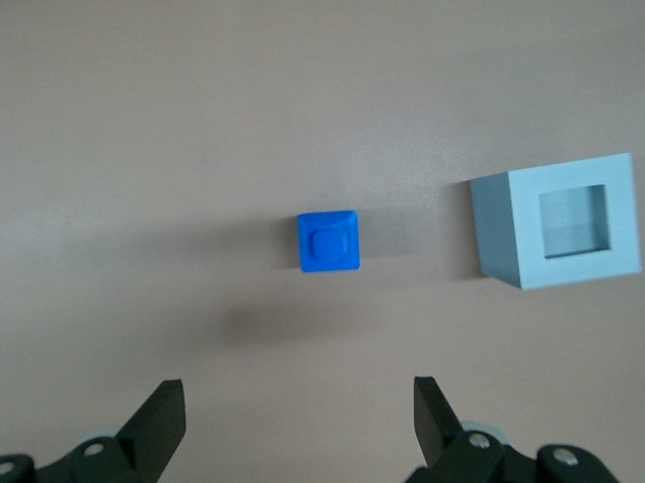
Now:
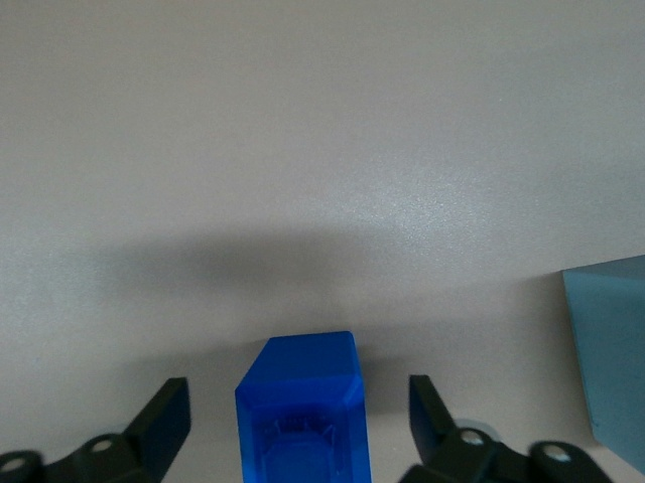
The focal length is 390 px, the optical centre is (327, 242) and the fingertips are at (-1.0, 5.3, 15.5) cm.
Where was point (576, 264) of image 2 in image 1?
[477, 176]
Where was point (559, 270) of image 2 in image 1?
[467, 179]
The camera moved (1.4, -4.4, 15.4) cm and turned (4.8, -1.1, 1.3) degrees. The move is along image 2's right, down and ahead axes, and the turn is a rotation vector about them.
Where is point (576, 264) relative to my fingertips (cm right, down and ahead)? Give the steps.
Match in image 1: (477, 176)
Lens distortion: small
With the camera's turn undone = (477, 176) rotated by (-4.8, 1.1, -1.3) degrees = (483, 205)
Disparity in x = 483 − 576 = -93 px
Pixels from centre = 483 − 327 = 156 px
Depth = (focal length × move right − pixels from centre × move ahead) / disparity = (390 × 1.4 − 156 × 15.4) / (-93) = (546 − 2402.4) / (-93) = -1856.4 / (-93) = 20.0 cm
Right of the camera ≈ 13.0 cm
Down from the camera ≈ 1.1 cm
Offset = (right, down, depth) − fingertips = (13.0, 1.1, 20.0) − (-1.0, 5.3, 15.5) = (14.0, -4.2, 4.5) cm
Between the fingers? no
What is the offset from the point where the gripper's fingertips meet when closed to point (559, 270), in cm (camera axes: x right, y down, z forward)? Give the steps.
Match in image 1: (467, 179)
Lens distortion: small
With the camera's turn undone = (467, 179) rotated by (-4.8, 1.1, -1.3) degrees = (473, 209)
Disparity in x = 473 − 559 = -86 px
Pixels from centre = 473 − 327 = 146 px
Depth = (focal length × move right − pixels from centre × move ahead) / disparity = (390 × 1.4 − 146 × 15.4) / (-86) = (546 − 2248.4) / (-86) = -1702.4 / (-86) = 19.8 cm
Right of the camera ≈ 12.0 cm
Down from the camera ≈ 1.4 cm
Offset = (right, down, depth) − fingertips = (12.0, 1.4, 19.8) − (-1.0, 5.3, 15.5) = (13.0, -3.9, 4.3) cm
Between the fingers? no
